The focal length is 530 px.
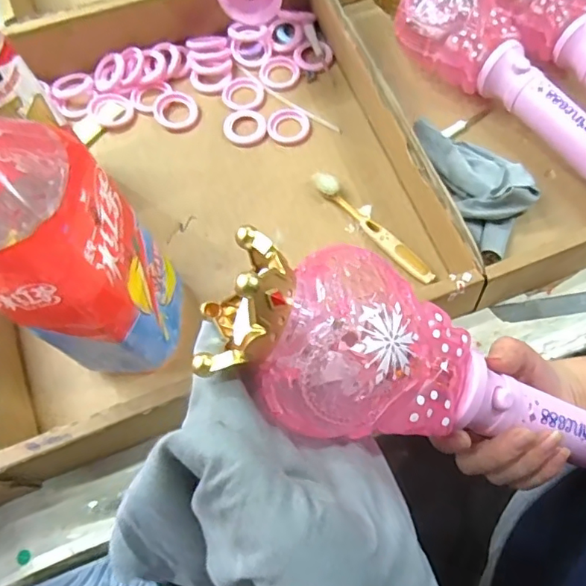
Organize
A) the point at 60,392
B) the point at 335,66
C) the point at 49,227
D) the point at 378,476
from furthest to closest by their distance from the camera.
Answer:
the point at 335,66 → the point at 60,392 → the point at 49,227 → the point at 378,476

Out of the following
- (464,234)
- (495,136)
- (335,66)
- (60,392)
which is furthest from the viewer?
(335,66)

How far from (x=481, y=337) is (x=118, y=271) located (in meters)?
0.26

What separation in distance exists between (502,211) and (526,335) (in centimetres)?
10.4

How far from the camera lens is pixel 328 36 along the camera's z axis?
21.42 inches

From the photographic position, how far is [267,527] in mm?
189

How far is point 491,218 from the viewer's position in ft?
1.40

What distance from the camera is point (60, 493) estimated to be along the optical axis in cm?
40.3

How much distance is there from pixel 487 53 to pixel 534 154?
0.311 ft

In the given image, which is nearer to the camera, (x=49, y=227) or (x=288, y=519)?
(x=288, y=519)

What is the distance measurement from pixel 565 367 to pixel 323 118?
12.30 inches

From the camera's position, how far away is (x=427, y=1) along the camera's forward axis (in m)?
0.48

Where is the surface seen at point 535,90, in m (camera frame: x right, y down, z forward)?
(0.208, -0.169, 0.440)

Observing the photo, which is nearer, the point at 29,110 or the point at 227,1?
the point at 29,110

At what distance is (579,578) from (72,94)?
1.874 ft

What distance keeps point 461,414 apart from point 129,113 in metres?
0.43

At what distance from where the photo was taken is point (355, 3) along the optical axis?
22.84 inches

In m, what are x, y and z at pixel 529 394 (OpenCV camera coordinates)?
(0.138, 0.058, 0.281)

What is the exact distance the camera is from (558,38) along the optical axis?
47.0 cm

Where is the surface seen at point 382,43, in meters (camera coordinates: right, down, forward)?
(0.095, -0.237, 0.541)

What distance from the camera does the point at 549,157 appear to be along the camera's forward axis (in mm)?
466

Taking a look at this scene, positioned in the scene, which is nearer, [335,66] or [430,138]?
[430,138]

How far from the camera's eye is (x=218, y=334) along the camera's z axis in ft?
0.90
